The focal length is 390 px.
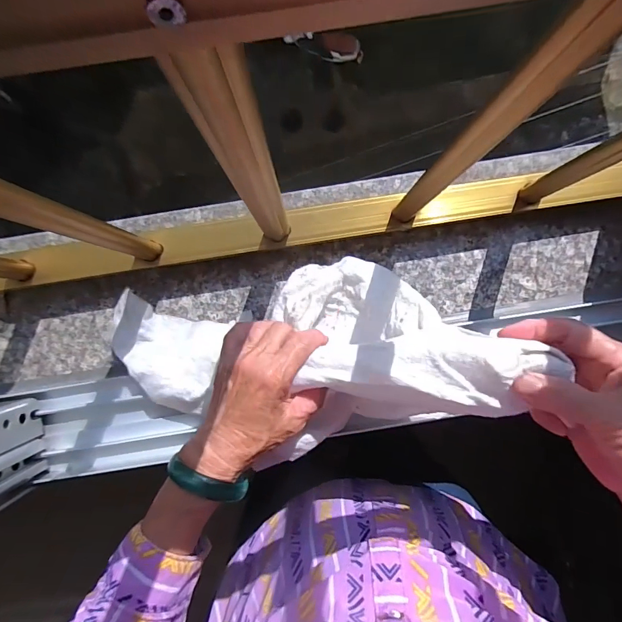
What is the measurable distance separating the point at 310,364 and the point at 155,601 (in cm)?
19.4

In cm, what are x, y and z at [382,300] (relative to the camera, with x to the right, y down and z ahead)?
(6.5, -0.9, 35.9)

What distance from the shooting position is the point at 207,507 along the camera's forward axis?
291mm

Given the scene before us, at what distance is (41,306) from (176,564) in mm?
293

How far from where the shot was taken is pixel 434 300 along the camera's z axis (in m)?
0.40

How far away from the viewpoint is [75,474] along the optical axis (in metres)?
0.37

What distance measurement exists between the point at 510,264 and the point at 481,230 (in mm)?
46

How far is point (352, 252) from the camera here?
0.41m

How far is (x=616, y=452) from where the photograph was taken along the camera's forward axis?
0.747 feet

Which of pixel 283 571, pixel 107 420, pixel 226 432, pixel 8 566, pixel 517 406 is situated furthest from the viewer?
pixel 8 566

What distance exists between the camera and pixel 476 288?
1.327ft

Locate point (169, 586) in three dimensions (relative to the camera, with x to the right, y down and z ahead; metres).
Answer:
(-0.098, 0.192, 0.273)

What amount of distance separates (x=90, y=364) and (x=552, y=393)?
40.3cm

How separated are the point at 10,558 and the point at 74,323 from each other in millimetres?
1534

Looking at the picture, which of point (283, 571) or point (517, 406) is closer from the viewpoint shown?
point (517, 406)

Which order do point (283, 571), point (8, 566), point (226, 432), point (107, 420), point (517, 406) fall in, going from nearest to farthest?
point (517, 406) → point (226, 432) → point (283, 571) → point (107, 420) → point (8, 566)

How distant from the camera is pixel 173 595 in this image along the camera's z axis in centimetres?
27.8

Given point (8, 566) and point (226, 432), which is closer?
point (226, 432)

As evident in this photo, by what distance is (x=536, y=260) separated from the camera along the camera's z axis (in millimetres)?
405

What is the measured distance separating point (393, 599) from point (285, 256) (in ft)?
0.98

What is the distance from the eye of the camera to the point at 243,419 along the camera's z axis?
0.29 meters

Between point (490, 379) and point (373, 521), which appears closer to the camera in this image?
point (490, 379)

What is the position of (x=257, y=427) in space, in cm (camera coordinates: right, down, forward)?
(-4.0, 8.7, 29.2)
